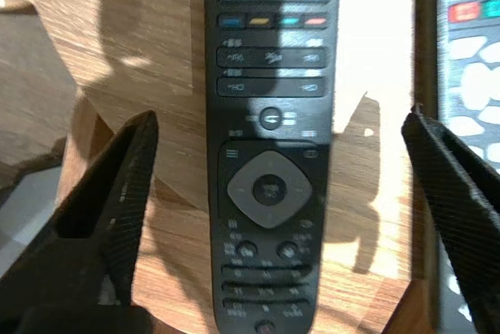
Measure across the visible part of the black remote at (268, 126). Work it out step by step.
Actual size ≈ 4.5 cm
Opposite edges: (206, 126), (332, 126)
Apparent size = 332 - 206 = 126 px
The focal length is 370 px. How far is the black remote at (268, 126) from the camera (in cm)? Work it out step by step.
Distance = focal length * actual size / apparent size = 370 * 4.5 / 126 = 13.2 cm
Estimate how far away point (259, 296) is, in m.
0.150
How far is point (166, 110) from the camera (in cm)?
16.8
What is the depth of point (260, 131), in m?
0.128
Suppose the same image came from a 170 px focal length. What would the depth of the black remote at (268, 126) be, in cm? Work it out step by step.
Distance = focal length * actual size / apparent size = 170 * 4.5 / 126 = 6.1 cm
